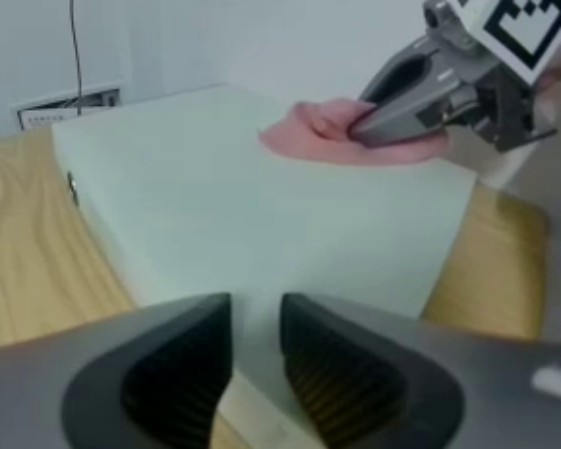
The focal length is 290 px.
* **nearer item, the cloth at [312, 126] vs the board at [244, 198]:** board
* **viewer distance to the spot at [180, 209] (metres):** 0.164
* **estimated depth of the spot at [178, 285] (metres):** 0.139
